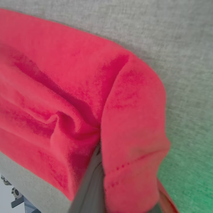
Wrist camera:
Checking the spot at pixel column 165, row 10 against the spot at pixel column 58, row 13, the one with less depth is the spot at pixel column 165, row 10.
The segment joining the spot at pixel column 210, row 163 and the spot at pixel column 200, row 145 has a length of 1.1 centimetres.
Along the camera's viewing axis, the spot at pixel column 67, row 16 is 9.8 centimetres out.
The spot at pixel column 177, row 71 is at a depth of 7.5 centimetres.
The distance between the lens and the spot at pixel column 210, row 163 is 7.4 centimetres.
